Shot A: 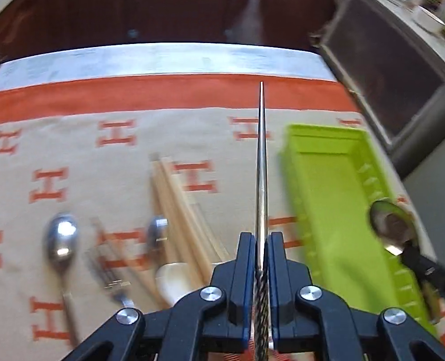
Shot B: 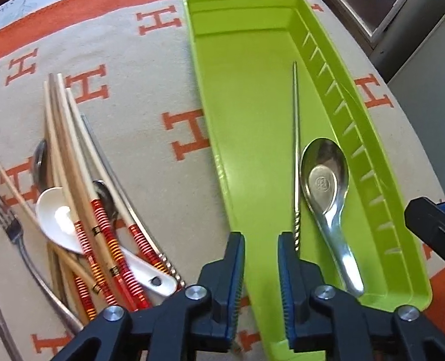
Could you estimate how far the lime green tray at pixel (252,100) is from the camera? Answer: 22.4 cm
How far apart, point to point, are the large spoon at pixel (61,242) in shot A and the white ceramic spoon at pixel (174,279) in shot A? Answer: 12.2 cm
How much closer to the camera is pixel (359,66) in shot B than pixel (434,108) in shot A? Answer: 28.4 cm
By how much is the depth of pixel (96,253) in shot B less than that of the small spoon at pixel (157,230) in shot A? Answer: 9.1 cm
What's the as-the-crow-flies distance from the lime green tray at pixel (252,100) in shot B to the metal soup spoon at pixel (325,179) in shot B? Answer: 9.1 cm
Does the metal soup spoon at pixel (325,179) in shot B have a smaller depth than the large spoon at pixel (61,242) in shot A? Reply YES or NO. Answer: YES
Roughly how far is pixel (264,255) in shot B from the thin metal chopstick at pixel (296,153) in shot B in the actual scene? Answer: 8.2 cm
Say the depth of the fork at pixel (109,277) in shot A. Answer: 23.1 cm
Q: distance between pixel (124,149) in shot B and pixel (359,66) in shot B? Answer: 24.5 cm
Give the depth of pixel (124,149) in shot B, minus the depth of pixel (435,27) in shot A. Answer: -31.7 cm
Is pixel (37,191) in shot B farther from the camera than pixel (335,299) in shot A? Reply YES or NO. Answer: YES
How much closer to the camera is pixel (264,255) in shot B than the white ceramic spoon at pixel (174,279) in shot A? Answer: 4.2 cm
